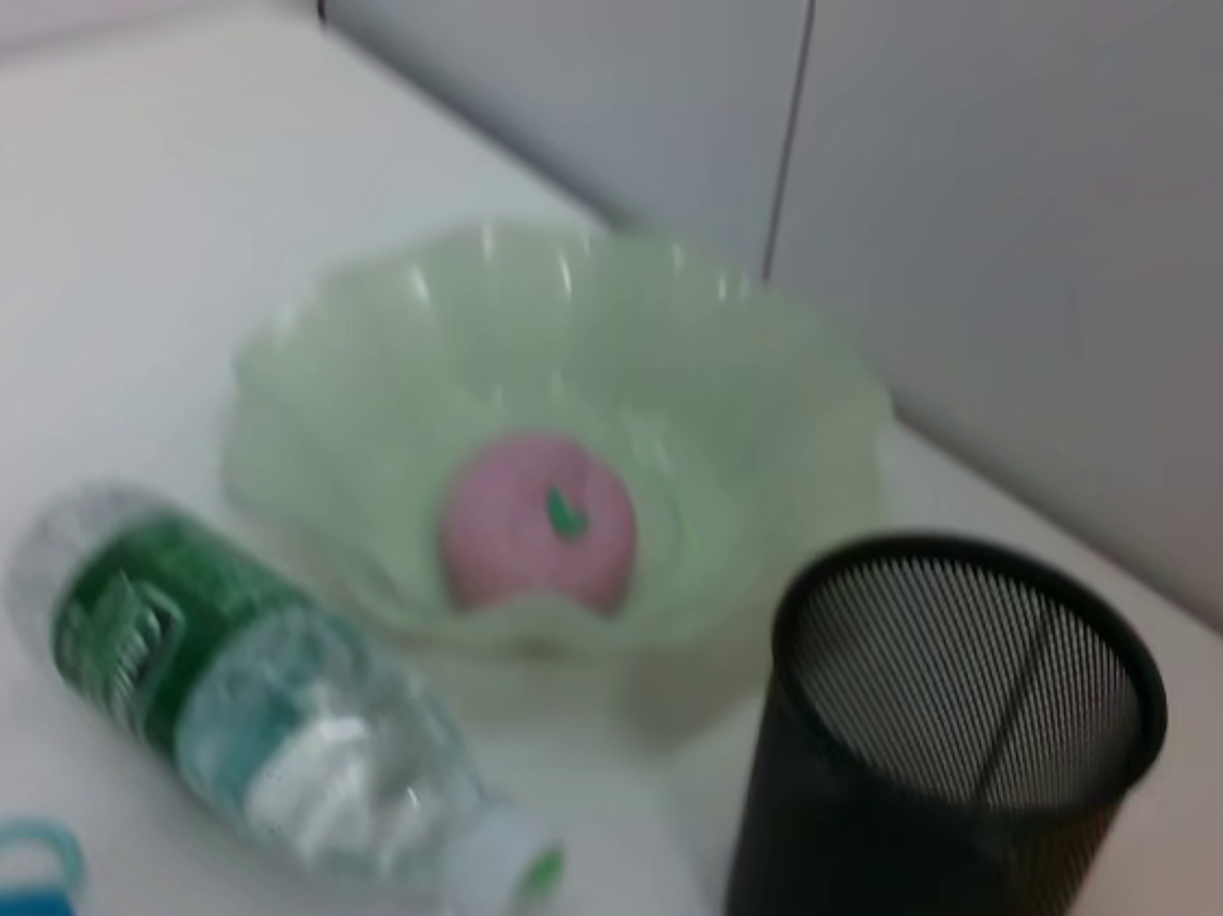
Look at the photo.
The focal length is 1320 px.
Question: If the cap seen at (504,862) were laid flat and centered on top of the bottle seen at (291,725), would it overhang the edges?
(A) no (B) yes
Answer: A

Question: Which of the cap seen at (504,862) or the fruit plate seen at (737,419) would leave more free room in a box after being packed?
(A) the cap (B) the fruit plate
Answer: A

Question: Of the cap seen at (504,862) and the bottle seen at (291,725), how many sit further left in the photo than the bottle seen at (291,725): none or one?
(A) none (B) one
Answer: A

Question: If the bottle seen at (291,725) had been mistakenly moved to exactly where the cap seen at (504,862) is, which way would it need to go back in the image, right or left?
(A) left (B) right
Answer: A

